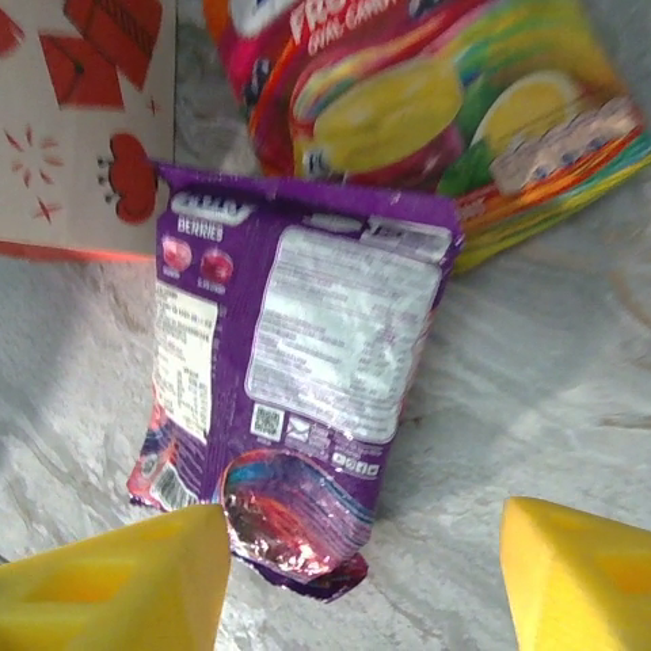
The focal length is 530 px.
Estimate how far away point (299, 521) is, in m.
0.186
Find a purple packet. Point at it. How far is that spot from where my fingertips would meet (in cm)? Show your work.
Where the fingertips would meet: pixel (365, 526), depth: about 9.3 cm
Purple packet: pixel (290, 353), depth: about 18.1 cm
Forward = object depth - fingertip depth = 18.1 - 9.3 = 8.8 cm
Right of the fingertips: about -2.5 cm
Down from the fingertips: about -2.6 cm
Distance = sqrt(forward^2 + right^2 + down^2) = sqrt(8.8^2 + (-2.5)^2 + (-2.6)^2) = 9.5 cm
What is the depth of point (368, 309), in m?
0.168
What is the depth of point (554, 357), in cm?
18.2
